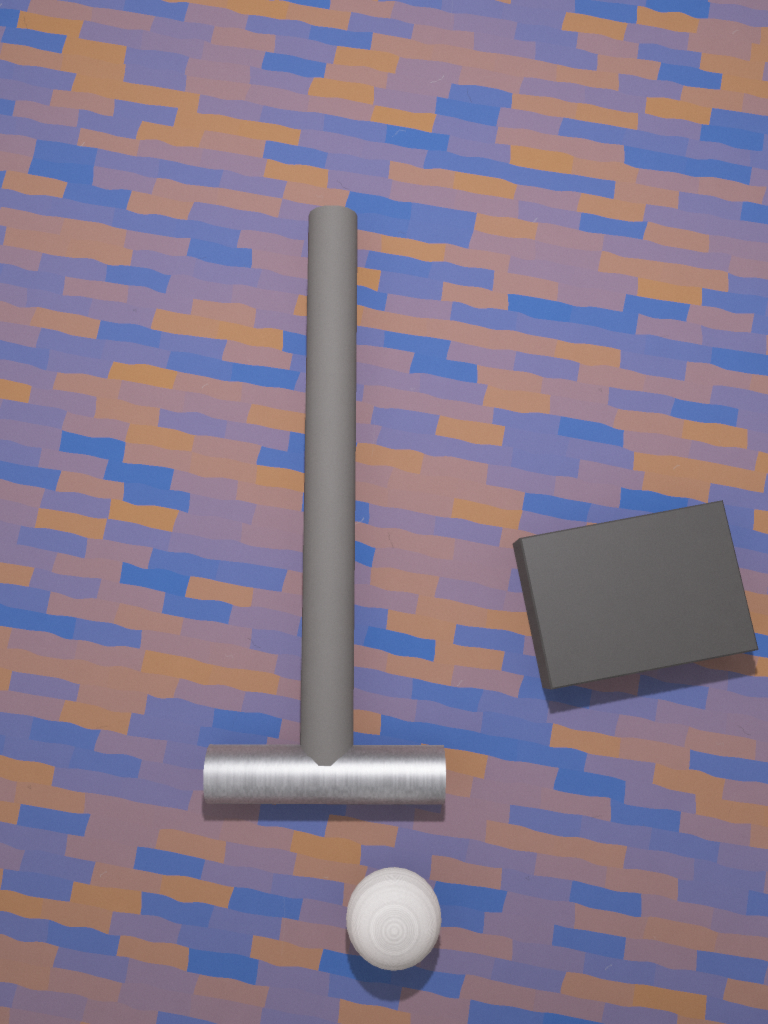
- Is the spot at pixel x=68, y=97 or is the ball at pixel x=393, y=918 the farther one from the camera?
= spot at pixel x=68, y=97
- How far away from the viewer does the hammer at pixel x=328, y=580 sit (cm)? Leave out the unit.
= 45.3
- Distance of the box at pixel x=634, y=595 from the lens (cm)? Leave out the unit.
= 45.1
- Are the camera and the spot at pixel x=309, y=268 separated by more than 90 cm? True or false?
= false
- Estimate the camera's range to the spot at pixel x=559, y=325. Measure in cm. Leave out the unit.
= 49.8
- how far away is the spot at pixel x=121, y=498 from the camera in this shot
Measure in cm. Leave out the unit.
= 48.5
